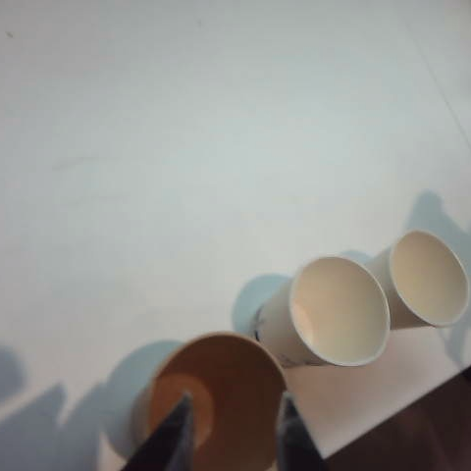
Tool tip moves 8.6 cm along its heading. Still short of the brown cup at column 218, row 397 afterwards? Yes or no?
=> Yes.
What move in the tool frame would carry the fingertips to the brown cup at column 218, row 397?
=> 0.033 m left / 0.159 m down / 0.143 m forward.
